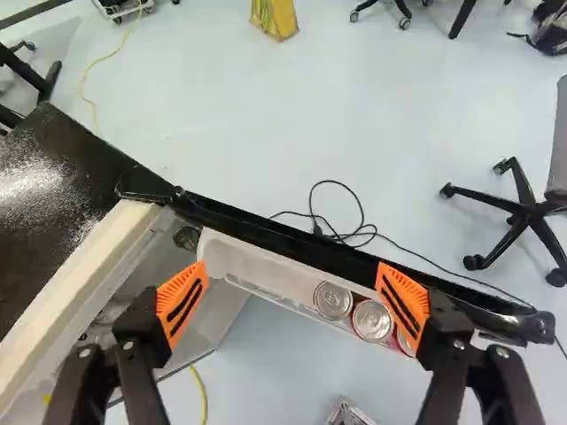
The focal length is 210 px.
Q1. So how far away from us is the spot at pixel (260,389) in this picture?
(A) 4 ft (B) 3 ft
A1. B

Q2. Estimate how far from the lens the spot at pixel (102,32) is.
(A) 10 ft (B) 6 ft (C) 15 ft (D) 4 ft
A2. B

Q3. For this image, is the spot at pixel (445,378) less than 0.51 ft away from the camera?
(A) Yes (B) No
A3. A

Q4. The spot at pixel (143,140) to the spot at pixel (473,349), how far?
(A) 6 ft (B) 11 ft (C) 3 ft (D) 2 ft
A4. A

